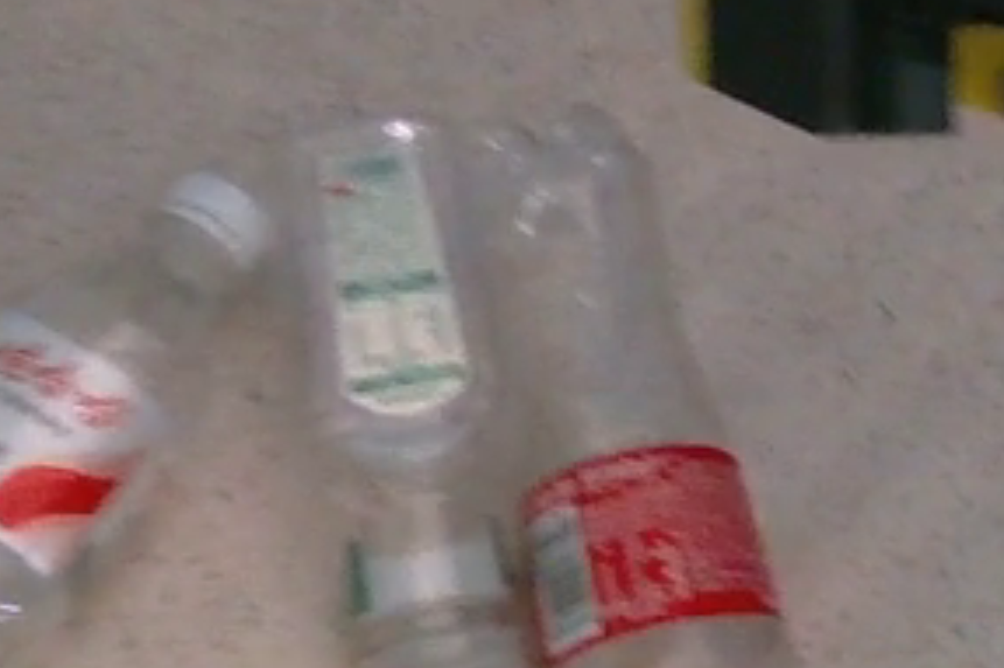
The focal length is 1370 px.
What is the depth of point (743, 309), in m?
0.45
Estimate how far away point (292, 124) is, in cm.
46.5
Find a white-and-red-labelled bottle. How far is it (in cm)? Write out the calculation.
Location: (655, 589)
Endpoints: (537, 595), (761, 539)
Size in the image = √((761 - 537)² + (595 - 539)²) = 231 px
Physical size ≈ 5.8 cm
Depth = focal length · physical size / size in the image = 1370 · 5.8 / 231 = 34.4 cm
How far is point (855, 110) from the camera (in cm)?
25.6
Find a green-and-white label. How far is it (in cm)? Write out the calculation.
Location: (400, 334)
Endpoints: (367, 149), (412, 415)
Size in the image = √((412 - 367)² + (415 - 149)²) = 270 px
Physical size ≈ 7.6 cm
Depth = focal length · physical size / size in the image = 1370 · 7.6 / 270 = 38.6 cm
